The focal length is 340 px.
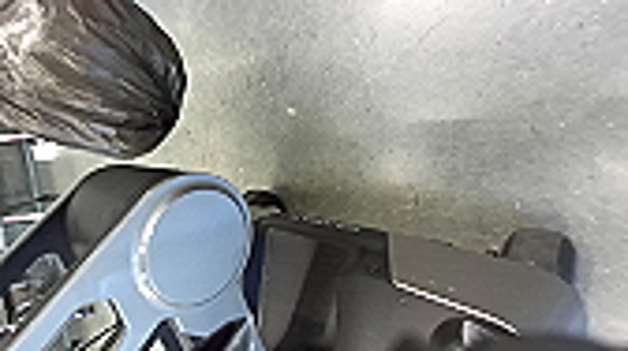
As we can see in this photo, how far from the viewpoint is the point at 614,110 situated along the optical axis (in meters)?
0.43

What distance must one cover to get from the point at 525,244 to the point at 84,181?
585 mm

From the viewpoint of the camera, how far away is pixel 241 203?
39.6 cm

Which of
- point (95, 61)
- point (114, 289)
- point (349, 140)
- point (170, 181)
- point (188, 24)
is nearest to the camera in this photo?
point (114, 289)

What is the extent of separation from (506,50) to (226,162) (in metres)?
0.74

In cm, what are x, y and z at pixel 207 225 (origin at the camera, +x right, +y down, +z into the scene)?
(-11.8, 5.6, 37.8)

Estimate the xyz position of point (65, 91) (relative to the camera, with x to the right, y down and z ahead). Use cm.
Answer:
(-29.6, -10.1, 40.3)

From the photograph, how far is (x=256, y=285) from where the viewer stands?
1.904 feet

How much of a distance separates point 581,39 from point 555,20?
4.2 cm

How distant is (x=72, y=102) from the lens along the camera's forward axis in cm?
41.2

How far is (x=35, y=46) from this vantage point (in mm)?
383

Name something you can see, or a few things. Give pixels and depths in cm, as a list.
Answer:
- bag (87, 80): 41.2 cm

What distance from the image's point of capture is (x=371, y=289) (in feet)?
1.31

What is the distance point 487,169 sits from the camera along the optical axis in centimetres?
53.6

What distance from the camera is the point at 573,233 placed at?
1.564 feet

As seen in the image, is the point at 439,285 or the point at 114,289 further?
the point at 439,285

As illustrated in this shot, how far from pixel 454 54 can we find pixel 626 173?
284 mm

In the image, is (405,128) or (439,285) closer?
(439,285)
